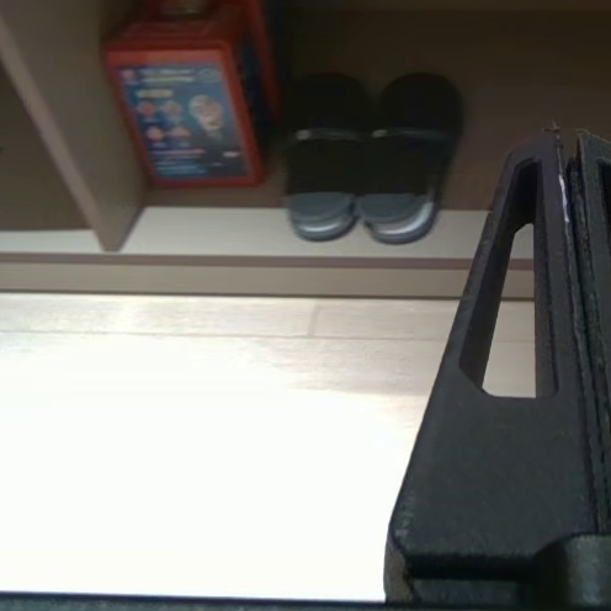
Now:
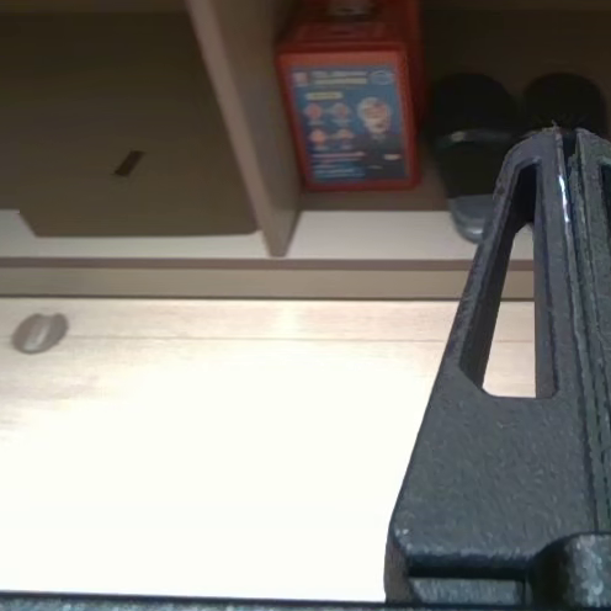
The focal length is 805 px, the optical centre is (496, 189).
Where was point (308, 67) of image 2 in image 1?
[135, 65]
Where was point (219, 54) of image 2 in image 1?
[11, 51]
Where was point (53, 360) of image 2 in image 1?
out of view
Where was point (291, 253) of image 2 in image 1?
[128, 248]
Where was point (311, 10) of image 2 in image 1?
[147, 9]
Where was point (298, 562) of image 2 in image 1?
[93, 552]
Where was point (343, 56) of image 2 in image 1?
[166, 54]
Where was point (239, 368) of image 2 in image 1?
[71, 362]
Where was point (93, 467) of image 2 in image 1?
out of view
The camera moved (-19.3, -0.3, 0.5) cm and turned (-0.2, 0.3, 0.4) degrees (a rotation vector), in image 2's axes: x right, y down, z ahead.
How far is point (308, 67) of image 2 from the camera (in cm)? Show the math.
Same point in image 1: (135, 65)
Lens distortion: small
With the camera's turn undone = (135, 65) rotated by (0.2, -0.3, -0.4) degrees = (129, 64)
Parallax in x = 129 − 308 = -179 px
Pixels from centre = 129 − 496 = -367 px
Depth = (focal length × move right − pixels from centre × move ahead) / parallax = (805 × (-19.3) − (-367) × 0.5) / (-179) = (-15536.5 − (-183.5)) / (-179) = -15353 / (-179) = 85.8 cm
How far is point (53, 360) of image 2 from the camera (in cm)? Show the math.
Same point in image 1: out of view, so can't triangulate
Depth by eye ≈ 88.2 cm
